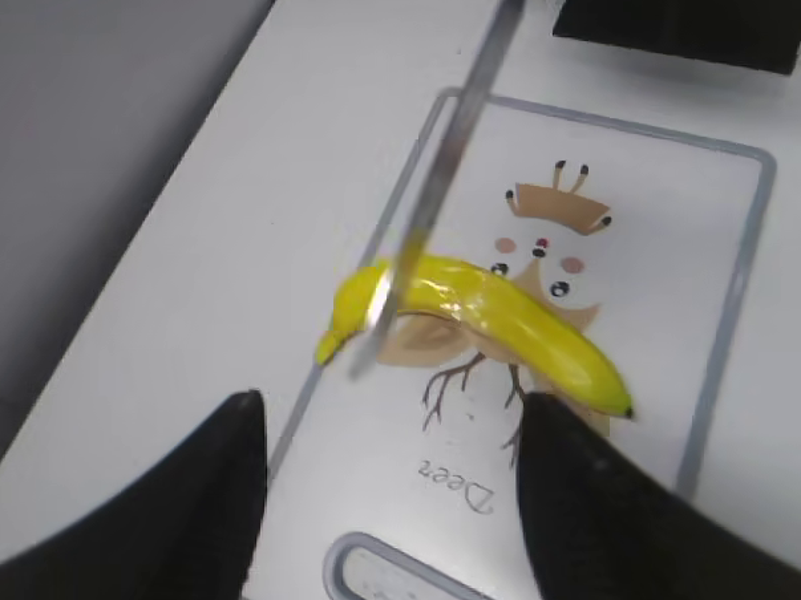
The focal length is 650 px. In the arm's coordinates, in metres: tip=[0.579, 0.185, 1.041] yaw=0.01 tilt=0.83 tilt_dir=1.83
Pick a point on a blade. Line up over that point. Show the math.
Blade: at (437, 207)
Where the gripper would land: (513, 531)
Offset right in the picture ≈ -0.030 m
Offset up in the picture ≈ 0.190 m
Picture right, in the arm's axes = (cos(yaw), sin(yaw)) = (cos(0.01), sin(0.01)) = (1.000, 0.010)
Picture up, in the arm's axes = (-sin(yaw), cos(yaw)) = (-0.010, 1.000)
Move = offset right * picture right + offset up * picture up = -0.030 * (1.000, 0.010) + 0.190 * (-0.010, 1.000) = (-0.032, 0.190) m
New position = tip + move = (0.579, 0.185) + (-0.032, 0.190) = (0.547, 0.375) m
Distance to move = sqrt((-0.032)^2 + 0.190^2) = 0.193 m
Lined up already (within 0.02 m)? 0.193 >= 0.02, so no
